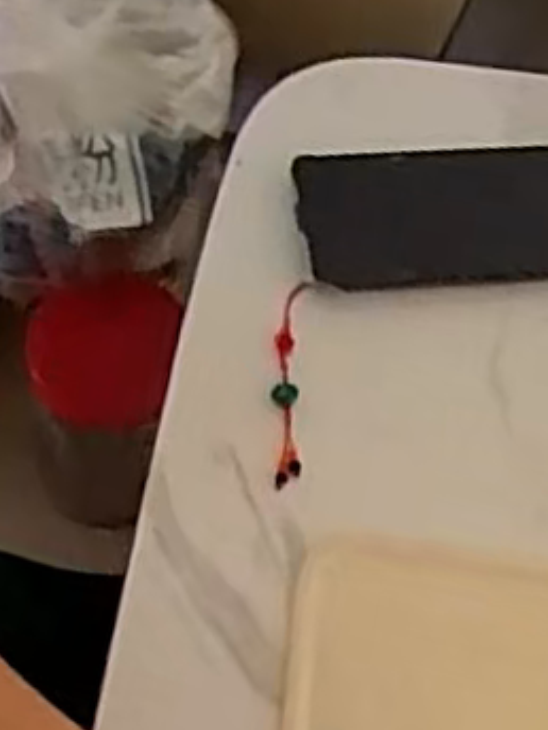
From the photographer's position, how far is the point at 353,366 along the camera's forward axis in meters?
0.59

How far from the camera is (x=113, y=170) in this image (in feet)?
2.12

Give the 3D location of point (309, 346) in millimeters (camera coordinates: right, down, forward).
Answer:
(16, -8, 591)

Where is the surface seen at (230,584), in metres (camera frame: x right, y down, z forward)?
(-0.019, 0.093, 0.541)

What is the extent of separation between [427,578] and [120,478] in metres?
0.34

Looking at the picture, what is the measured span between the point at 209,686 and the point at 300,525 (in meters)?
0.08

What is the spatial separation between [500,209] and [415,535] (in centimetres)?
17.0

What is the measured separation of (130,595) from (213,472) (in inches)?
2.61

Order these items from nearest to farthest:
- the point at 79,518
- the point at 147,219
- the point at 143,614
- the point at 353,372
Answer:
the point at 143,614 < the point at 353,372 < the point at 147,219 < the point at 79,518

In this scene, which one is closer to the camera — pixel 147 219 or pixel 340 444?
pixel 340 444

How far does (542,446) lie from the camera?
0.58 metres

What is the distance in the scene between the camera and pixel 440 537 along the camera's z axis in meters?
0.56

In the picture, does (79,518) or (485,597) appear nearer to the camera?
(485,597)

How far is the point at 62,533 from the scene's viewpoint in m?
0.85

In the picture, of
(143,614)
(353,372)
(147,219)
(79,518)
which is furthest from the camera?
(79,518)

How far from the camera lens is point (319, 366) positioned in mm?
587

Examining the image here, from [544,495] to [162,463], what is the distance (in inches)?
6.66

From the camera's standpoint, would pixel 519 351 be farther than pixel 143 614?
Yes

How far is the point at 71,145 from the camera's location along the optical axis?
2.109 feet

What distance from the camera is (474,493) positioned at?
1.869 ft

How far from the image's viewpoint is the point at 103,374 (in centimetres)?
72.5

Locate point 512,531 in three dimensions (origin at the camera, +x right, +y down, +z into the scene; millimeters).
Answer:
(104, 72, 563)

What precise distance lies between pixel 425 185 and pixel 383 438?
0.437 feet
